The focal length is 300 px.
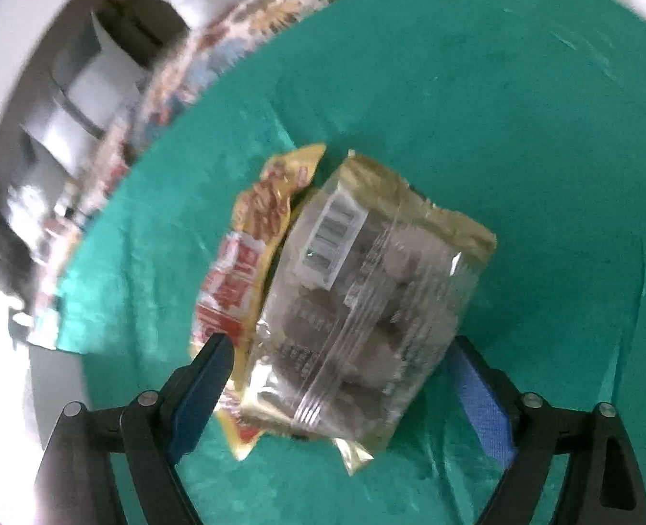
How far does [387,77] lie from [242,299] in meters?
0.192

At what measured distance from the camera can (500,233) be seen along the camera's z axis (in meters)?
0.131

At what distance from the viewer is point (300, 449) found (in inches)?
5.85

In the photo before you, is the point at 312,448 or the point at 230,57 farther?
the point at 230,57

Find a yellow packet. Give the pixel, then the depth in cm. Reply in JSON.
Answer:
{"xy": [244, 266], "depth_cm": 17.1}

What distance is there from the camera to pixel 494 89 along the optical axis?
150mm

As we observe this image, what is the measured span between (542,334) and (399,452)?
3.62 inches

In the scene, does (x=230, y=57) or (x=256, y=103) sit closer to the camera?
(x=256, y=103)

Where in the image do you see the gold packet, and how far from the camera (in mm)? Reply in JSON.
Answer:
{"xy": [364, 304], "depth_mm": 95}

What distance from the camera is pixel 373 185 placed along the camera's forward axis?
0.341 feet

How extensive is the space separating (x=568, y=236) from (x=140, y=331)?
342 millimetres

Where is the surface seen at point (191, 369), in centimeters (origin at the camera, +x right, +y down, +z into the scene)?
(-4.3, 3.5, 8.6)

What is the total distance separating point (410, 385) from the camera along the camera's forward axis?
0.322ft

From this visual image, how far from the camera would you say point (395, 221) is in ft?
0.318

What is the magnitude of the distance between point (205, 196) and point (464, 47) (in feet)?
0.844

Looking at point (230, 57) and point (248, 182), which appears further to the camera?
point (230, 57)

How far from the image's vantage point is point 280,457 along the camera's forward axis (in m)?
0.152

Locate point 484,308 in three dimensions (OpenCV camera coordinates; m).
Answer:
(0.078, 0.023, 0.126)

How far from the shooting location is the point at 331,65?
0.225 meters
